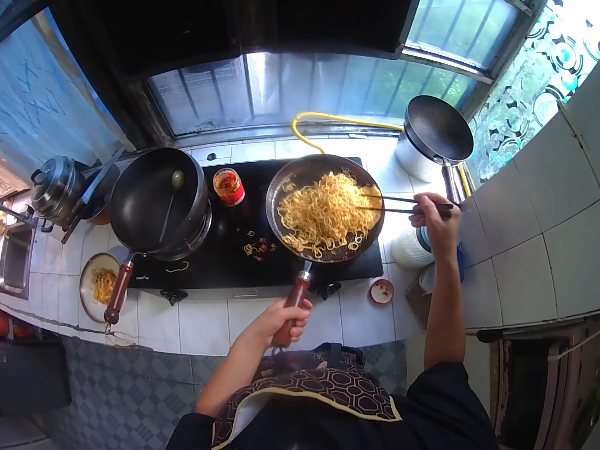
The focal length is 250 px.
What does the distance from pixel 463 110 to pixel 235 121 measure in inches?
33.49

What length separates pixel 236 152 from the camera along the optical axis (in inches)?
31.92

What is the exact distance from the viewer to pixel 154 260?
1.880ft

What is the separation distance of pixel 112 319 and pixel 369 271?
61.8 cm

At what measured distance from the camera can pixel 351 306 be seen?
0.636m

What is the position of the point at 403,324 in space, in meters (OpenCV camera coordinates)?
(0.293, 0.279, 0.620)

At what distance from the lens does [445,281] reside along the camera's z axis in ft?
1.139

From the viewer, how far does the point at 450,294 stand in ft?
1.116

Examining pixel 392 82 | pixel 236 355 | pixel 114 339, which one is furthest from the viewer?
pixel 392 82

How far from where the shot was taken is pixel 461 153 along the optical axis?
658 millimetres

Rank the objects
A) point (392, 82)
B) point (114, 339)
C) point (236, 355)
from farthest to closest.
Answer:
point (392, 82) > point (114, 339) > point (236, 355)

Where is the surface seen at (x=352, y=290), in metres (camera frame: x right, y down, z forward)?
(0.142, 0.178, 0.651)

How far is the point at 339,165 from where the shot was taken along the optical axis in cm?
66.6

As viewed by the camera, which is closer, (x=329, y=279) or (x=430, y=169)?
(x=329, y=279)

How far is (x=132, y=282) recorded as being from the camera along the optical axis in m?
0.558

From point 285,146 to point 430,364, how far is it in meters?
0.744

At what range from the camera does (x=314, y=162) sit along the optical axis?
64.7 cm

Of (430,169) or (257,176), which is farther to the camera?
(430,169)

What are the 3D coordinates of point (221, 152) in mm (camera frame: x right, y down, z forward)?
(-269, -251, 805)

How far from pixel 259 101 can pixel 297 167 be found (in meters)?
0.343

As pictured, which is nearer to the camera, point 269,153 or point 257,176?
point 257,176

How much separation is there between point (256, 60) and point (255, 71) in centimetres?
4.4

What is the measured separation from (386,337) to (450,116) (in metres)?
0.761
